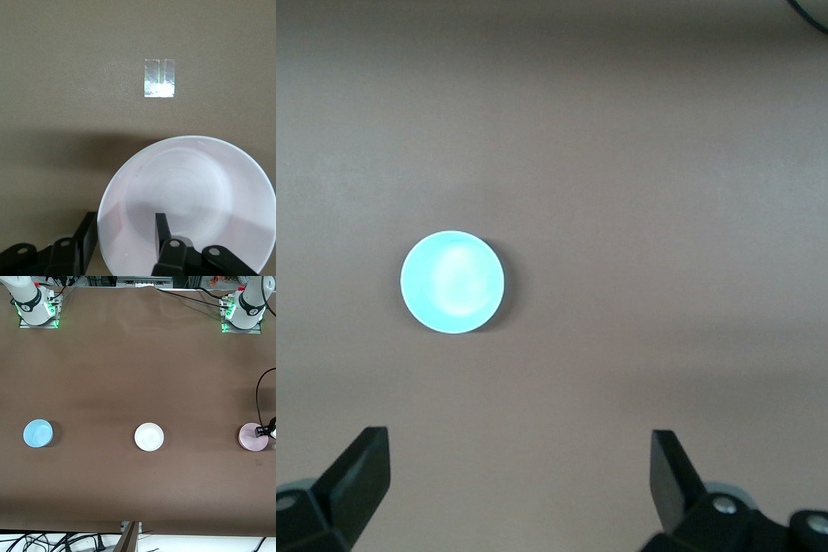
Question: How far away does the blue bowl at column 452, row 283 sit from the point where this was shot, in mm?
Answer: 550

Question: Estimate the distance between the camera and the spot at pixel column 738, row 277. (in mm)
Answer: 562

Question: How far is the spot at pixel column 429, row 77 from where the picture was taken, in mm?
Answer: 540

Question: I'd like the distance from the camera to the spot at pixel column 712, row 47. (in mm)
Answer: 539

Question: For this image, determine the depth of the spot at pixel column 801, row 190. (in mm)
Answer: 553

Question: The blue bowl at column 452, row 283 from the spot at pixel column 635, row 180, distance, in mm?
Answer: 260

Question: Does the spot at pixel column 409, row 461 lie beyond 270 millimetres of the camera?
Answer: yep

